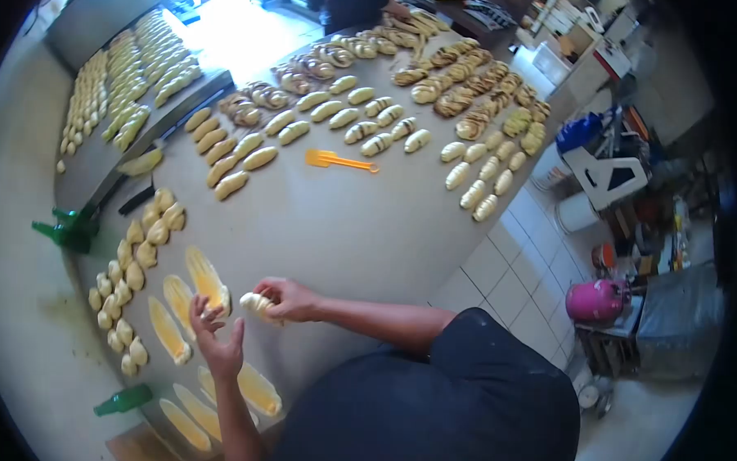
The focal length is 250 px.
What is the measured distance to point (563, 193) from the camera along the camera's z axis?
5.113 ft

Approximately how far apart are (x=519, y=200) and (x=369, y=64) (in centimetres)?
143.9

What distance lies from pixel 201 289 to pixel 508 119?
3.513 feet

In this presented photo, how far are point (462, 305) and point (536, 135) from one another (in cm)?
113.3

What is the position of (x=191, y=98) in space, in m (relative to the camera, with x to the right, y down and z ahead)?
(-0.579, -0.442, 0.594)

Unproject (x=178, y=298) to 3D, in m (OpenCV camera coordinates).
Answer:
(-0.481, 0.176, 0.487)

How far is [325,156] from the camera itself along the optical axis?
2.072 feet

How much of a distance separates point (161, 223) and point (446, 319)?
2.353 ft

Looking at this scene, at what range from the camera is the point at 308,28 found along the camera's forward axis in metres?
2.672

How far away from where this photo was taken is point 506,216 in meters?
1.584

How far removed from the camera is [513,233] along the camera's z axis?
156.1cm

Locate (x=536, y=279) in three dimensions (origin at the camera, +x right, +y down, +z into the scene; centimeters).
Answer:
(123.0, 35.5, 150.9)

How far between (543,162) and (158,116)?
2202 mm

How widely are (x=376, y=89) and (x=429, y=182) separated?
39.1cm

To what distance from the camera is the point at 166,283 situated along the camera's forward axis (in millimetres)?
492

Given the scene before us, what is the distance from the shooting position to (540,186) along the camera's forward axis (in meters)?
1.572

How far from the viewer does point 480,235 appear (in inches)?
26.03

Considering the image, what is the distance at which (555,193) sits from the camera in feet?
5.182
